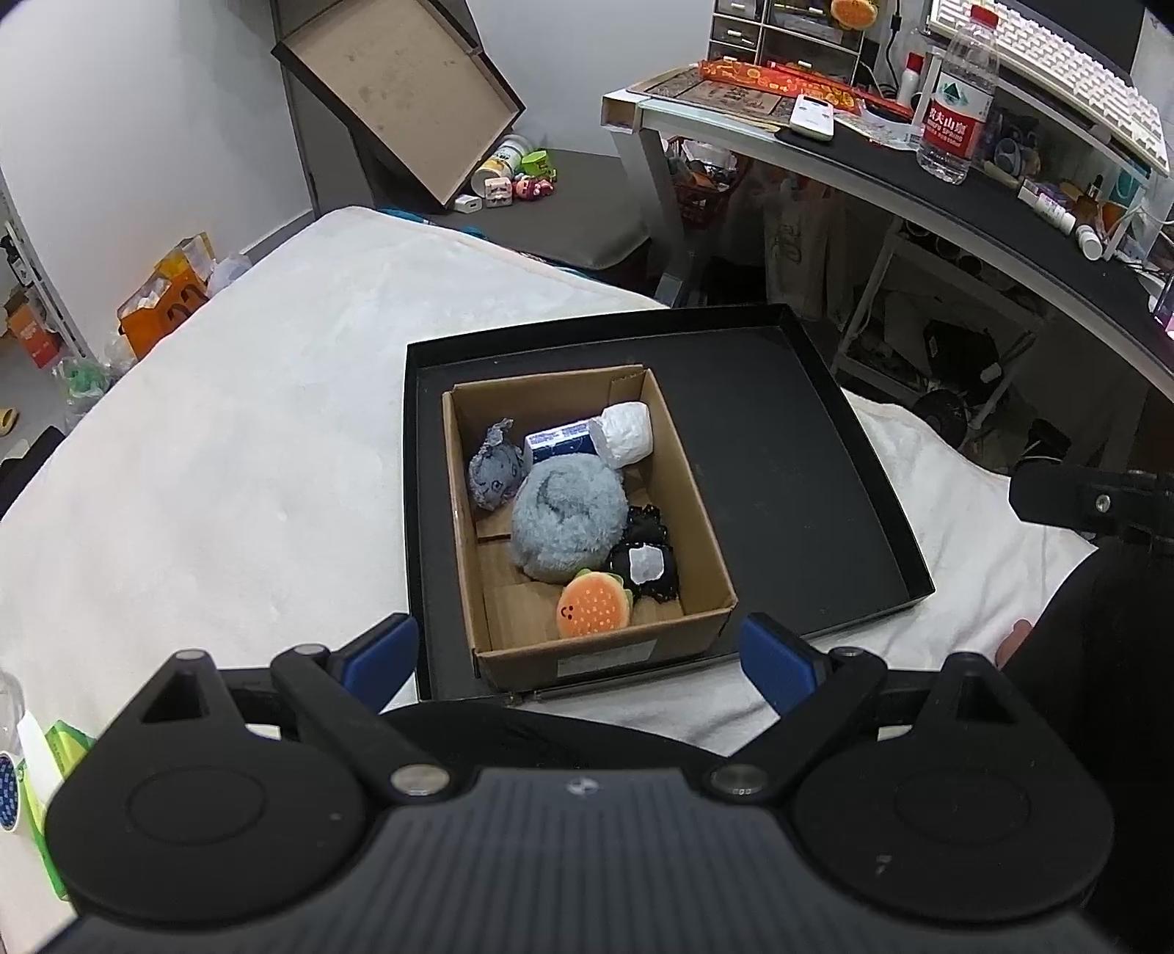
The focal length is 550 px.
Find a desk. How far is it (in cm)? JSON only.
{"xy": [954, 191], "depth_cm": 40.1}
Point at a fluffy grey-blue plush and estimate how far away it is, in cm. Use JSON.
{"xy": [569, 518], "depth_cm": 36.8}
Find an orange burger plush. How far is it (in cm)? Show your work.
Position in the image: (593, 606)
Edge pixels: (557, 606), (633, 598)
Size in pixels = √((633 − 557)² + (606 − 598)²) = 76 px
Actual size ≈ 5.0 cm
Distance from the camera = focal length × actual size / size in pixels = 550 × 5.0 / 76 = 36.2 cm
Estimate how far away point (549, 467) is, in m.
0.380
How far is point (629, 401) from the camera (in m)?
0.423
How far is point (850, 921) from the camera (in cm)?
3.4
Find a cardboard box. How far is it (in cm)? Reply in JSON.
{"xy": [507, 661], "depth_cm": 29.7}
